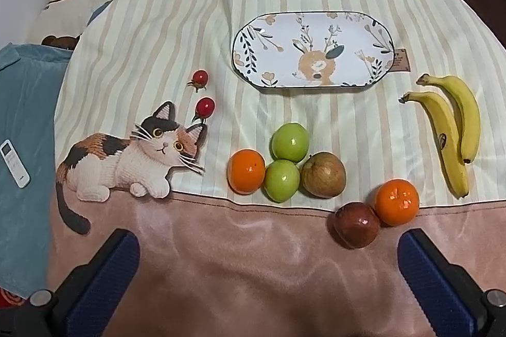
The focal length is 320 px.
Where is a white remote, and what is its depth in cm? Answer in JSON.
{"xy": [15, 163], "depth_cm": 62.8}
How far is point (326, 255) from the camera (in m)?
0.34
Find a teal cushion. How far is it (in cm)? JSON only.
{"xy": [7, 201], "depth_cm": 59.4}
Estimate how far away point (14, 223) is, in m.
0.57
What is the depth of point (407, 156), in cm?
36.4
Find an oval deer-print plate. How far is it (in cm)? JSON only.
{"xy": [311, 50], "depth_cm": 45.7}
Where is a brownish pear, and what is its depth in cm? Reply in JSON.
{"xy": [323, 174], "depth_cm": 35.9}
